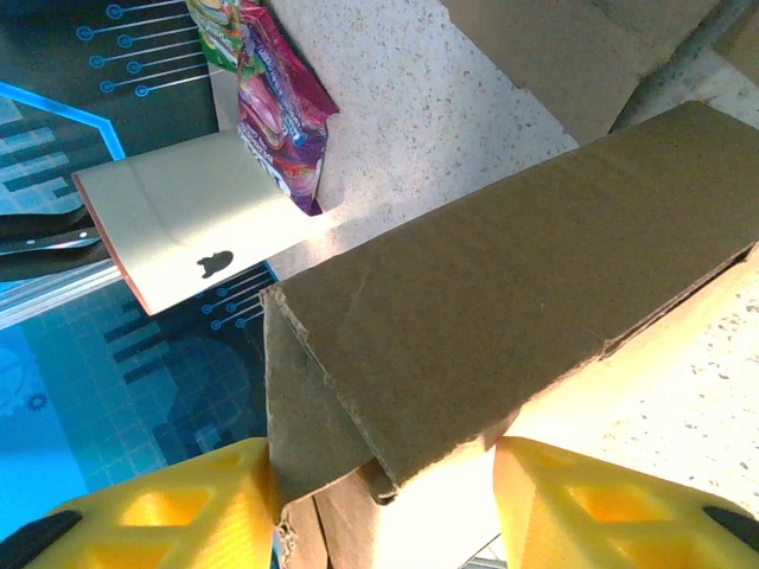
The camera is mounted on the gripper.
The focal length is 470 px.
[request] To push the box near (517, 308) off the nearer of the photo's left and right edges, which side of it do I poke, left or right?
[reply] left
[request] Which way should the wrist camera pan, left or right, to push the box near (517, 308) out of the image soonest?
[reply] left
